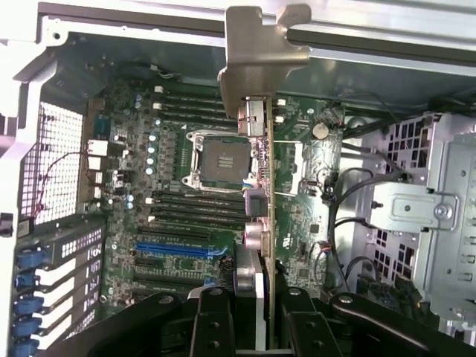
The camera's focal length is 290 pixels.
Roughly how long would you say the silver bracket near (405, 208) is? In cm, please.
About 8.1 centimetres
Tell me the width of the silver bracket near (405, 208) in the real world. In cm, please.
About 4.7 centimetres
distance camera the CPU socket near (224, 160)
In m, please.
About 0.363 metres
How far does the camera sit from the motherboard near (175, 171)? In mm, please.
About 365 millimetres
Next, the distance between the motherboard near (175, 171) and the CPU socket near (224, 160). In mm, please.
About 62 millimetres
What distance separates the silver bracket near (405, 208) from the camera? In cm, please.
About 28.9 centimetres
